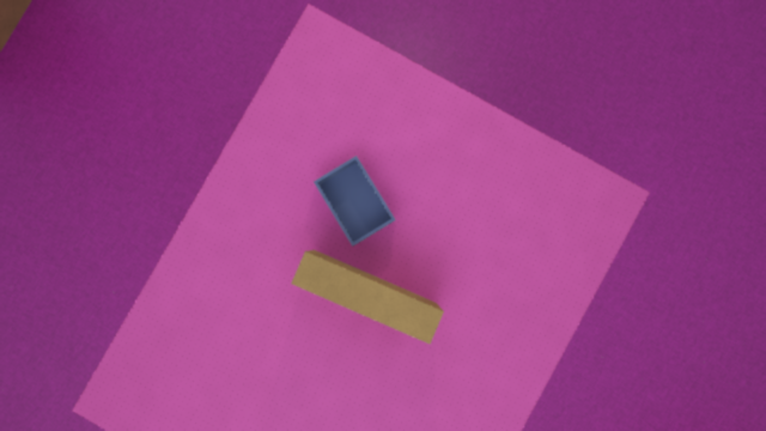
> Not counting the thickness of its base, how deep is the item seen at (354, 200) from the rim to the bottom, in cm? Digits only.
3.9
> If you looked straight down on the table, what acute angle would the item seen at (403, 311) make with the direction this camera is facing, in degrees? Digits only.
66
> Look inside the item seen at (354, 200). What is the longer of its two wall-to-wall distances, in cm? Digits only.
12.7
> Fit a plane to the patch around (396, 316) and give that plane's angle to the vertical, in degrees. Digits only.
90
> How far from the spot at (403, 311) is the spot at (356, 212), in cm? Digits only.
22.2
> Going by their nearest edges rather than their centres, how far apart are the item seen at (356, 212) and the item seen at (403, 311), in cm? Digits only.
3.6
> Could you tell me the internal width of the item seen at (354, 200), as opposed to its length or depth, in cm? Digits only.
8.2
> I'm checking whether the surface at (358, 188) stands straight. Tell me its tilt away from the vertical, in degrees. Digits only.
90
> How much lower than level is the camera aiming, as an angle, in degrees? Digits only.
87
